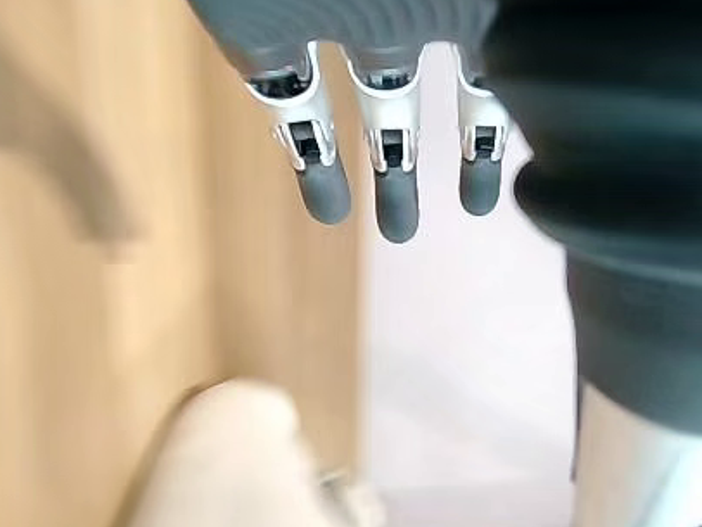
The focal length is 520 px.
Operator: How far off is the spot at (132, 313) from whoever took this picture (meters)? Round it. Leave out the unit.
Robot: 0.15
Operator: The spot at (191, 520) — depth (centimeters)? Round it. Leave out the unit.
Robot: 13
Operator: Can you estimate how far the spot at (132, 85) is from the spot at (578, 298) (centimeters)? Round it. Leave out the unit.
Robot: 14
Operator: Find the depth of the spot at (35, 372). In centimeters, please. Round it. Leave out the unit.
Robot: 12
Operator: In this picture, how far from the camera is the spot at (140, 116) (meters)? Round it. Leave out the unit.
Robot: 0.16
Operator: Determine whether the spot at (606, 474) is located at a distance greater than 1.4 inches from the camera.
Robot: Yes
